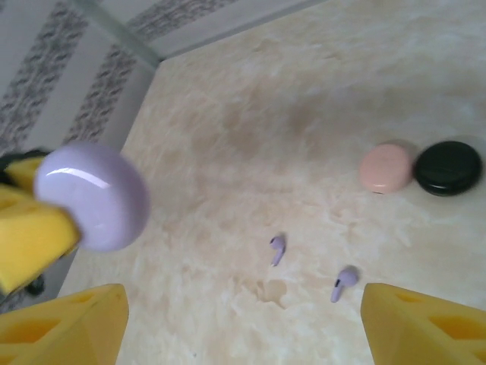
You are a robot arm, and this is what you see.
1. Which side of the fingers is the lid at [448, 169] on, and how far over?
Estimate: 16.9 cm right.
2. Need depth of the lid at [448, 169] from the camera.
Around 24.4 cm.
